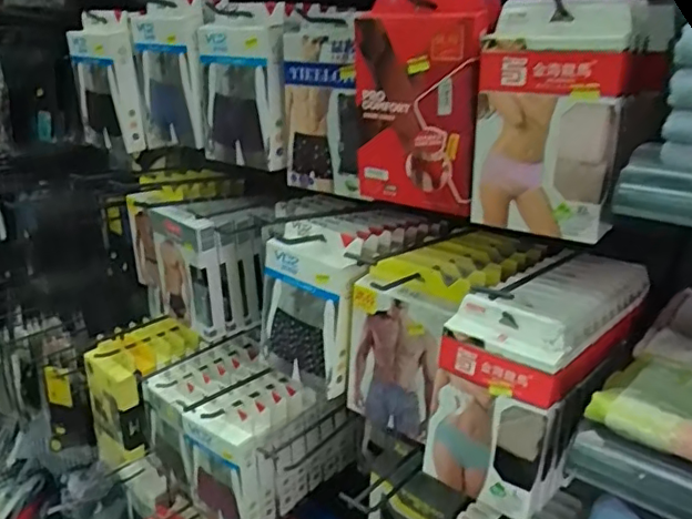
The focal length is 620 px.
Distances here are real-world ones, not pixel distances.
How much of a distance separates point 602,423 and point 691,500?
0.298 ft

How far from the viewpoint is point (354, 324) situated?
0.775 metres

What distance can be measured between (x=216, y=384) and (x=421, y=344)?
1.546ft

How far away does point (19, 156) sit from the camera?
1.517 m

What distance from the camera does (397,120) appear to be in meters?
0.627

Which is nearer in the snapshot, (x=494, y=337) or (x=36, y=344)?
(x=494, y=337)

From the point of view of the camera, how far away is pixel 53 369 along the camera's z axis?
4.436 feet

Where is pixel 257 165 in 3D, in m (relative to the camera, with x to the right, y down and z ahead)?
(-0.122, -0.129, 0.836)

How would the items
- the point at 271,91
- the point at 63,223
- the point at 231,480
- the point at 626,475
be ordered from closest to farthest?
the point at 626,475
the point at 271,91
the point at 231,480
the point at 63,223

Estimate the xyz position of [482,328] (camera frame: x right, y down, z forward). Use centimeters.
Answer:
(13.3, 6.8, 62.3)

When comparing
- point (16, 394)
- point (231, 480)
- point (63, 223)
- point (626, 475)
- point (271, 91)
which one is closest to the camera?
point (626, 475)

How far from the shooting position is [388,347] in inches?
29.60

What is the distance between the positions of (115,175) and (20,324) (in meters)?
0.578

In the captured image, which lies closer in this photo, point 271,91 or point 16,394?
point 271,91

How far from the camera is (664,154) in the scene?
482 mm

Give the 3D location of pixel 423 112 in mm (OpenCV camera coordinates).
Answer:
(74, -144, 608)

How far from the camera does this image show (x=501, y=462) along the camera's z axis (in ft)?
2.036

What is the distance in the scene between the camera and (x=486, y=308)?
626 mm

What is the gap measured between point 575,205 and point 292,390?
624 mm

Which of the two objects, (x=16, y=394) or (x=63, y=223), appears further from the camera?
(x=16, y=394)

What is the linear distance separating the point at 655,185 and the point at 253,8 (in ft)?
1.763

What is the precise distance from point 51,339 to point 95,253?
0.786 feet

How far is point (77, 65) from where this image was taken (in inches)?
36.71
